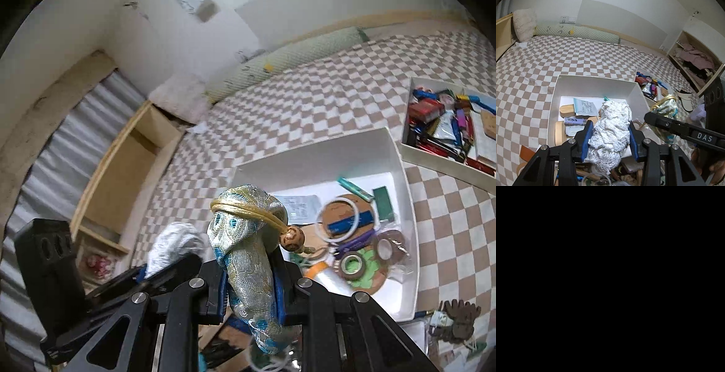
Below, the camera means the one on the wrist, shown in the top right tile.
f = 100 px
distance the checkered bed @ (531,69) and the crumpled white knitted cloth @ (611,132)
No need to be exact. Roughly 511 millimetres
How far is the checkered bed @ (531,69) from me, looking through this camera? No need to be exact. Roughly 356 millimetres
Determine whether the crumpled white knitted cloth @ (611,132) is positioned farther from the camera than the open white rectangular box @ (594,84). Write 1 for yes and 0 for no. 0
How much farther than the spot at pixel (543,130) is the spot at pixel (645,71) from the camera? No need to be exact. Roughly 362 millimetres
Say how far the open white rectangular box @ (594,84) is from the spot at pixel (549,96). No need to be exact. Roughly 184 millimetres
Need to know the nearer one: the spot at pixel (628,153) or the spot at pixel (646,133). The spot at pixel (628,153)
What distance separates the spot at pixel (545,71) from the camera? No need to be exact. Roughly 387 millimetres
